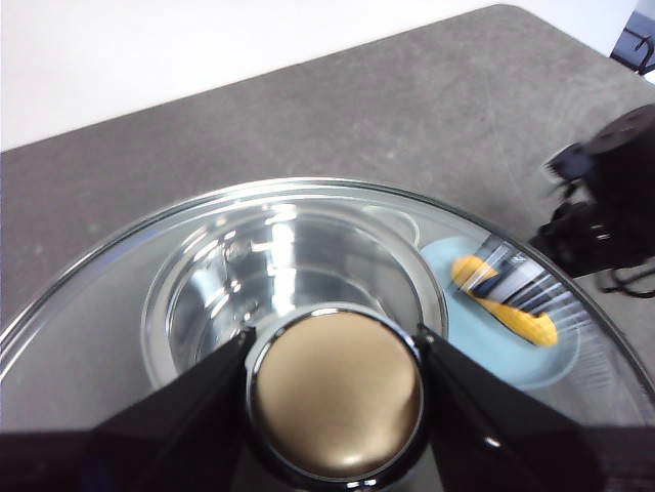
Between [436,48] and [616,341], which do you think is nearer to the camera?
[616,341]

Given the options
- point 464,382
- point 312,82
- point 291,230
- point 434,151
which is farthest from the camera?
point 312,82

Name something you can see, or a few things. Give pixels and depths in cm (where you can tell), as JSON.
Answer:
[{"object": "open steamer bowl", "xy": [215, 296], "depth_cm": 20.1}, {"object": "lid", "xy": [102, 318], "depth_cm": 19.6}, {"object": "corn", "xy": [507, 303]}, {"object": "plate", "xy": [503, 354], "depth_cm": 49.5}]

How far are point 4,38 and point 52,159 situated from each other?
0.161m

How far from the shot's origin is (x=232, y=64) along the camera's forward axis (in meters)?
0.775

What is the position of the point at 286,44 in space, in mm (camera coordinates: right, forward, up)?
(-85, 810, 351)

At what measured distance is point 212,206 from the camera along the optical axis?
0.680 feet

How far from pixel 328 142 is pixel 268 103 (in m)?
0.137

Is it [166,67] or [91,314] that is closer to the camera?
[91,314]

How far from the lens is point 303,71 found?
831mm

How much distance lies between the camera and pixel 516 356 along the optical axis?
49.4 centimetres

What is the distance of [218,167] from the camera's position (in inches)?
26.01

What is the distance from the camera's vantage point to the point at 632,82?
2.810 ft

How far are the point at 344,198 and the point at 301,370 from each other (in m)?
0.126

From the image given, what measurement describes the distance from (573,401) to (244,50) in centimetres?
68.7

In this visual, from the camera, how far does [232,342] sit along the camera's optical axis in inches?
4.65

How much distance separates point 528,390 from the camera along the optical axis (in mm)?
476

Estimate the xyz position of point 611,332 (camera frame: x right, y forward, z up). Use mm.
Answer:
(106, 179, -33)
